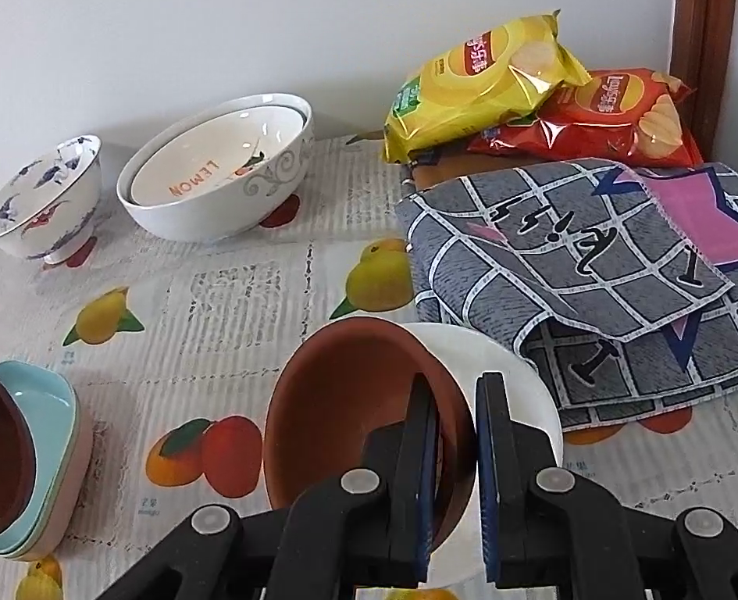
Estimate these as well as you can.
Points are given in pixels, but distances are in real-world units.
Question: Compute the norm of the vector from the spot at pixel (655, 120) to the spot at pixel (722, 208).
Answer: roughly 9.2 centimeters

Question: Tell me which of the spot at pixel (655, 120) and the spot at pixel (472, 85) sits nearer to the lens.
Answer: the spot at pixel (655, 120)

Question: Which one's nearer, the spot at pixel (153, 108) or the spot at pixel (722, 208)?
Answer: the spot at pixel (722, 208)

